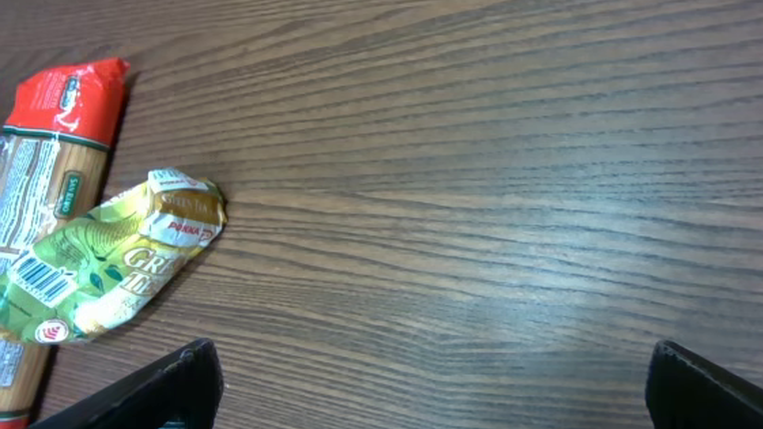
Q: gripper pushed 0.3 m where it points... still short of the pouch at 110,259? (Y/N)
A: N.
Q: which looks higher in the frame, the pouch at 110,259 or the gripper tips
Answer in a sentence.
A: In the frame, the pouch at 110,259 appears higher than the gripper tips.
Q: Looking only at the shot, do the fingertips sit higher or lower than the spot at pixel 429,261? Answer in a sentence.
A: In the shot, the fingertips appear lower than the spot at pixel 429,261.
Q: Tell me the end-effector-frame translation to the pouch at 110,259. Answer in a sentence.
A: In the end effector's own frame, reaching the pouch at 110,259 takes a move of 7.3 in to the left, 2.5 in down and 5.6 in forward.
